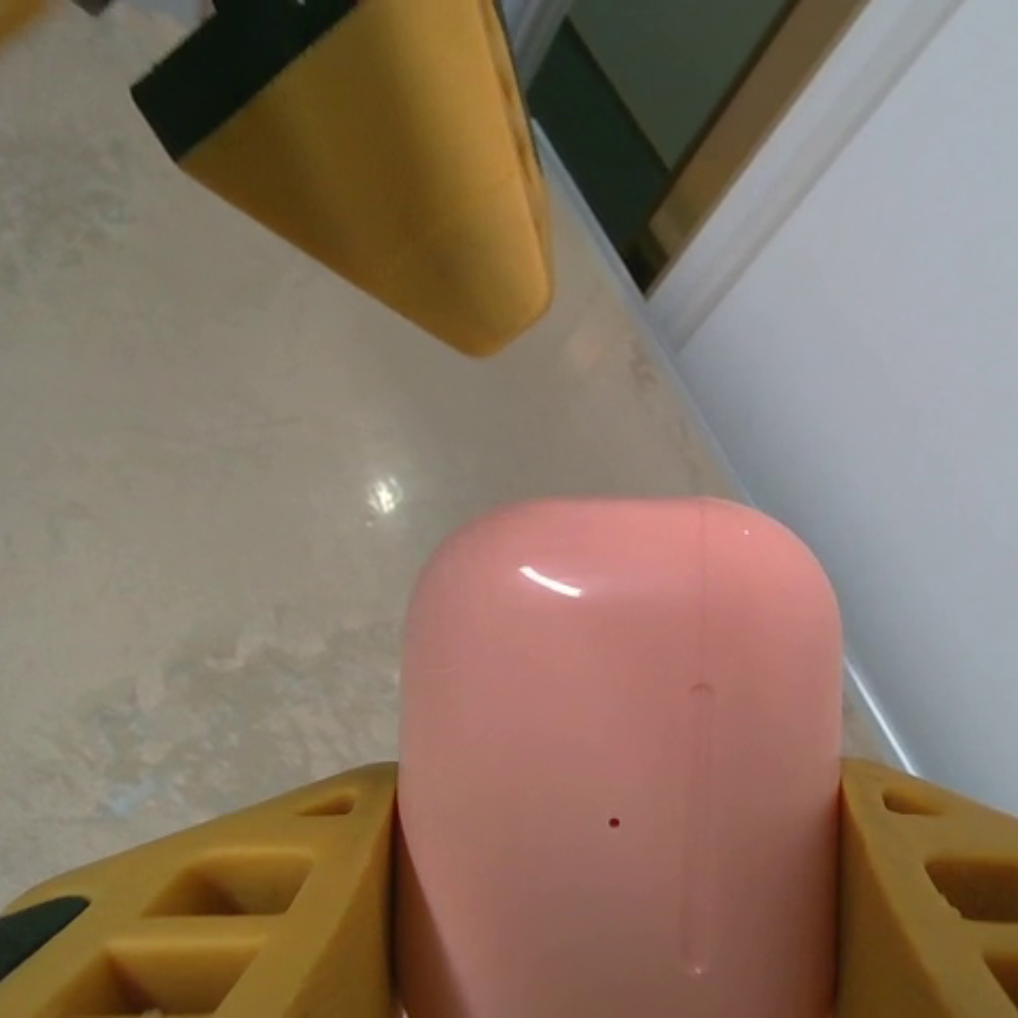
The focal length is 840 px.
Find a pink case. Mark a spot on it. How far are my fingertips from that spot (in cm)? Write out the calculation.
Where the fingertips would meet: pixel (620, 805), depth: about 9.4 cm
Pink case: pixel (622, 773), depth: about 7.7 cm
Forward = object depth - fingertip depth = 7.7 - 9.4 = -1.7 cm
Right of the fingertips: about 0.0 cm
Down from the fingertips: about -0.9 cm
Total distance = sqrt(forward^2 + right^2 + down^2) = sqrt((-1.7)^2 + 0.0^2 + (-0.9)^2) = 1.9 cm
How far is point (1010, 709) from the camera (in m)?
0.56
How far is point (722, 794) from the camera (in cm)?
7.7
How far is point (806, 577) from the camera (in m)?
0.08
